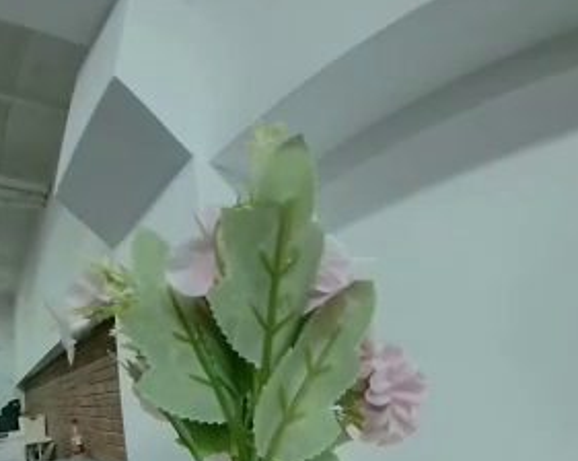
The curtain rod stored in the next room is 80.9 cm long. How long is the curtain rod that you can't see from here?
The curtain rod is 80.9 cm long.
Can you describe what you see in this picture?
A bunch of pink flowers with broad green leaves stands in front of a pale wall, with a diamond shape on the wall at the upper left and some brickwork at the lower left.
The blooms @ 251,317 are how far from the camera? Measure in centimeters. Answer in a sentence.
The range from the camera to the blooms @ 251,317 is 9.8 cm.
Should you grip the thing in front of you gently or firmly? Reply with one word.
Gently
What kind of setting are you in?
Indoors, near a pale wall
